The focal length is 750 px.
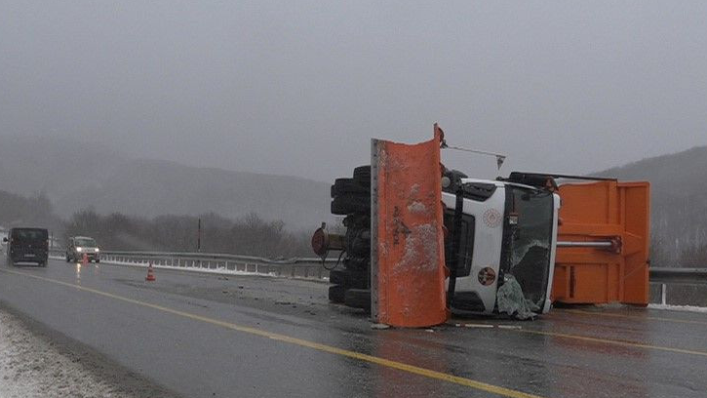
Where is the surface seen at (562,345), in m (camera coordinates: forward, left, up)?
(9.26, -2.55, -1.80)

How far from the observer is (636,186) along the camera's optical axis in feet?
52.3

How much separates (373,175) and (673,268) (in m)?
9.25

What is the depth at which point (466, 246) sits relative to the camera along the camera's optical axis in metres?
12.2

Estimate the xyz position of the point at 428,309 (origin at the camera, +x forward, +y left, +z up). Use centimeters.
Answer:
(1141, -113, -169)

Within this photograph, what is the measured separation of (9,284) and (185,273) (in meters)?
12.6

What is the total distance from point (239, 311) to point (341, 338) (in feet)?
14.8

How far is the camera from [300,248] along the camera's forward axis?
209 ft

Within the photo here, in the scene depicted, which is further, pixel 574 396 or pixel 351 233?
pixel 351 233

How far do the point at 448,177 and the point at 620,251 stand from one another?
538 centimetres

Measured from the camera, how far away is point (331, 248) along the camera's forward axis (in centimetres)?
1418

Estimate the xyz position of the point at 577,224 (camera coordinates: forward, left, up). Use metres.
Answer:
(15.42, -4.50, -0.54)

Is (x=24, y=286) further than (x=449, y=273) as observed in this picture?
Yes

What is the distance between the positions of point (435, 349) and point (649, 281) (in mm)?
9584

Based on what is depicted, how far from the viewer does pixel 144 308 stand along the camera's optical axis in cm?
1460

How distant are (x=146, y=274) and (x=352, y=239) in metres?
21.2

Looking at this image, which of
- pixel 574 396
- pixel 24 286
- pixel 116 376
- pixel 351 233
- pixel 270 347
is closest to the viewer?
pixel 574 396

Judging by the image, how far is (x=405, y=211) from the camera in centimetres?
1141

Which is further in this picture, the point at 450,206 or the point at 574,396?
the point at 450,206

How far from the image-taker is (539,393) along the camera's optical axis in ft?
20.7

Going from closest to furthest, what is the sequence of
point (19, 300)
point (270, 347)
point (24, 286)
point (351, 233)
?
1. point (270, 347)
2. point (351, 233)
3. point (19, 300)
4. point (24, 286)

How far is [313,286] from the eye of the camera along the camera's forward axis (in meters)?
23.8

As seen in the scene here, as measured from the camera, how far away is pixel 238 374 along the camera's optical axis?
745 centimetres
